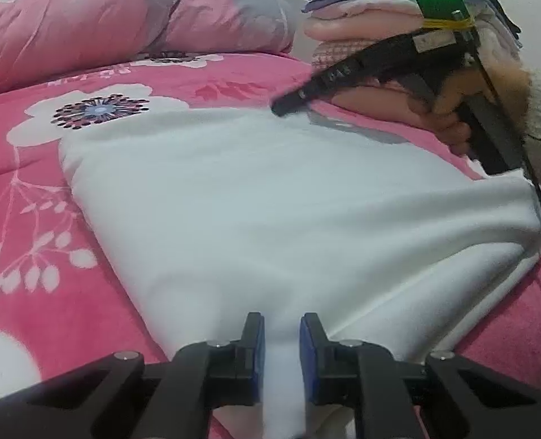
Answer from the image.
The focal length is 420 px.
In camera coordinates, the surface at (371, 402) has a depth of 0.073 metres.
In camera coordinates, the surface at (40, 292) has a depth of 0.202 metres.
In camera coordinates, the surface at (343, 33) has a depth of 0.576 metres.
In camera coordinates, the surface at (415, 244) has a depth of 0.195 metres.
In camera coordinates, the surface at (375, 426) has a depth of 0.065 metres.
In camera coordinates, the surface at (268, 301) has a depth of 0.162 metres.
